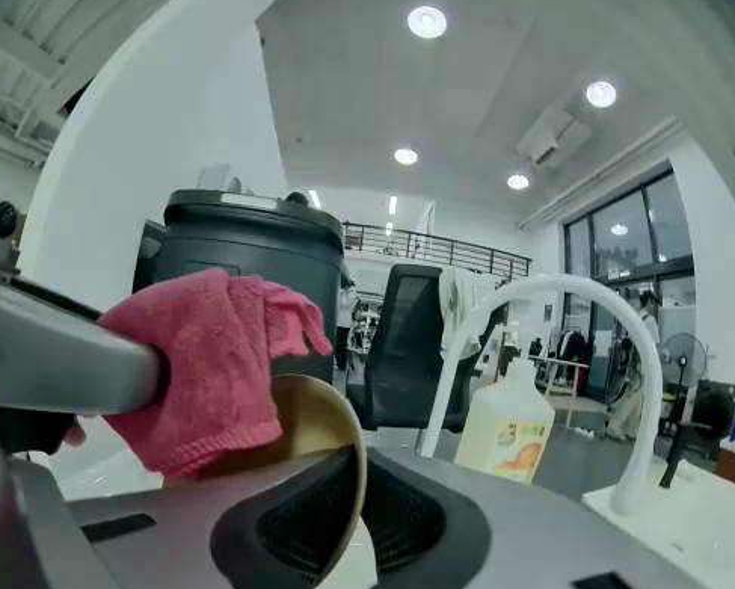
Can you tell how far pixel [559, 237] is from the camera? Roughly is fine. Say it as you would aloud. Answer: Eighteen feet
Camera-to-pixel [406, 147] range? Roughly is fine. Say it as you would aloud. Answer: Seventeen feet
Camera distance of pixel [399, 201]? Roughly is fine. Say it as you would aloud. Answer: Twenty-one feet
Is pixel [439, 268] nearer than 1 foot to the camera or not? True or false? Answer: False
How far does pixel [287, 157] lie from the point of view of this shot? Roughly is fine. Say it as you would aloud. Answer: Nineteen feet
